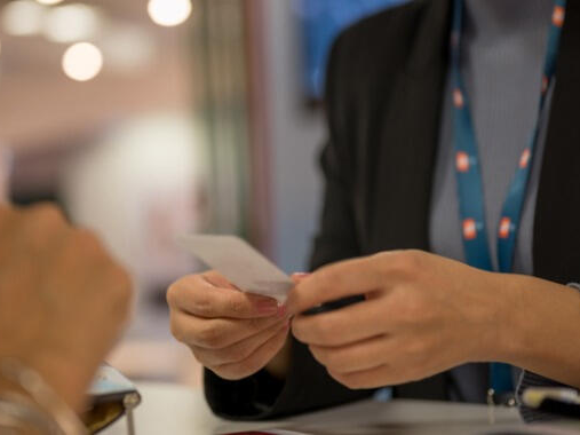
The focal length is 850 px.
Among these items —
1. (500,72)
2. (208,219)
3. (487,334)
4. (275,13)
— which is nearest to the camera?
(487,334)

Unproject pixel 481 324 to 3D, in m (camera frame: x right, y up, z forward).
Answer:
(0.17, -0.10, 0.76)

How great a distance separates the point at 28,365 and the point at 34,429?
0.04 meters

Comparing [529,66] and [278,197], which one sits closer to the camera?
[529,66]

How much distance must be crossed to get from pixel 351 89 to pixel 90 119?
4.96 metres

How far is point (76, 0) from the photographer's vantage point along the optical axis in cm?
561

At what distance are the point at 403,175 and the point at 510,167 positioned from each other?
0.18 meters

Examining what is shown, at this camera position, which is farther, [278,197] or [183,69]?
[183,69]

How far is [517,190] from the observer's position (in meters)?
1.27

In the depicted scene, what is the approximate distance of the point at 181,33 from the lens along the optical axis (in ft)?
17.2

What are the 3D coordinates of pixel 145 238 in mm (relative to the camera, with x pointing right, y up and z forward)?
(-1008, -148, 5869)

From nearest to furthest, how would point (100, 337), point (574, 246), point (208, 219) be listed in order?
1. point (100, 337)
2. point (574, 246)
3. point (208, 219)

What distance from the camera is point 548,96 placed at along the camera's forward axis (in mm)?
1308

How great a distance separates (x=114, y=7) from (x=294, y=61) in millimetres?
2483

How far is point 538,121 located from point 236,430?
2.25 ft

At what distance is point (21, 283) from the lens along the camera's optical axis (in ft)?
1.85

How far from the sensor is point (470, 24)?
4.89 ft

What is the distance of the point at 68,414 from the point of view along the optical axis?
0.53m

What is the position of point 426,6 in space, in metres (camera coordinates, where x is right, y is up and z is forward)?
(0.25, 0.39, 1.59)

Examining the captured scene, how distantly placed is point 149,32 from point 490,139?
4.84m

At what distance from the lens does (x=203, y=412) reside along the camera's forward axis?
42.6 inches

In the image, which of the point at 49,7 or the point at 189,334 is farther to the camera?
the point at 49,7

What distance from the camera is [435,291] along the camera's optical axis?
2.40ft
